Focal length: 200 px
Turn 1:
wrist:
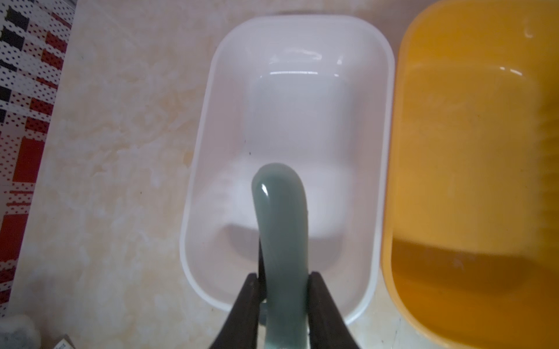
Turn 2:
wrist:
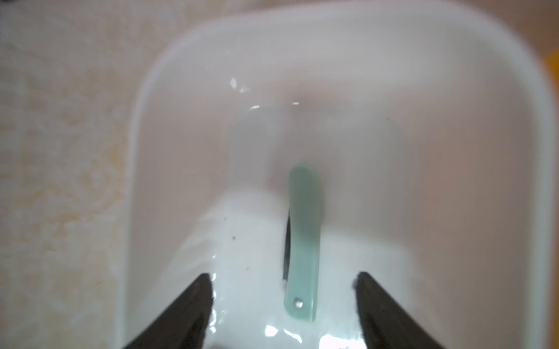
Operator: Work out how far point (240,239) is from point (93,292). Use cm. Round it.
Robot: 17 centimetres
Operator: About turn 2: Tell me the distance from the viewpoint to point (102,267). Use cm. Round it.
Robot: 18 centimetres
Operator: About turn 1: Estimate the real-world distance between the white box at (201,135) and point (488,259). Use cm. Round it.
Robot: 29 centimetres
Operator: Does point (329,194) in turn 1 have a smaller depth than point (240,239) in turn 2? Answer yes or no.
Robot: No
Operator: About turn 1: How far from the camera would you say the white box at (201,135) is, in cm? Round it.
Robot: 18 centimetres
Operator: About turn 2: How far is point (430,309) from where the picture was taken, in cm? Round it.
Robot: 11 centimetres
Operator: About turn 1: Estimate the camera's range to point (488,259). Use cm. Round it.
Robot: 18 centimetres
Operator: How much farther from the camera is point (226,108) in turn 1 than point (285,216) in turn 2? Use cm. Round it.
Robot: 7 centimetres
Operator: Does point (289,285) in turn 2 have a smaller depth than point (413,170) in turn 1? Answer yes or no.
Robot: Yes
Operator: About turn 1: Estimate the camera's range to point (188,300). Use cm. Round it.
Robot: 23 centimetres
